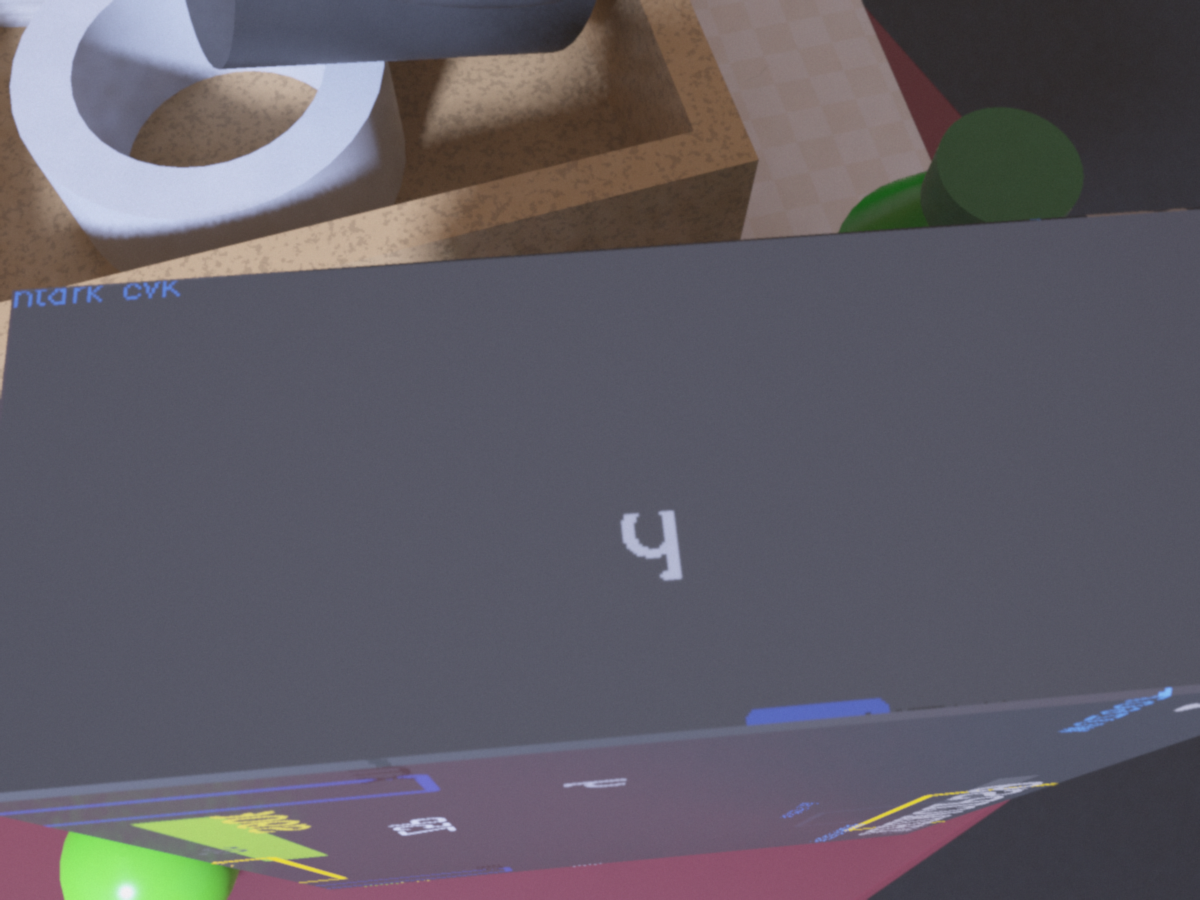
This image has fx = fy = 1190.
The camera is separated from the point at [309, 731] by 12.9 cm.
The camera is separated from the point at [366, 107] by 35.2 cm.
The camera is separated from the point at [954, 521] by 13.9 cm.
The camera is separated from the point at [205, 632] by 13.3 cm.
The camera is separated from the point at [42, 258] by 38.6 cm.
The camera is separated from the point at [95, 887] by 28.0 cm.
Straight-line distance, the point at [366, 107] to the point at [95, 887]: 22.3 cm.
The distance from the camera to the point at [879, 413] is 14.5 cm.
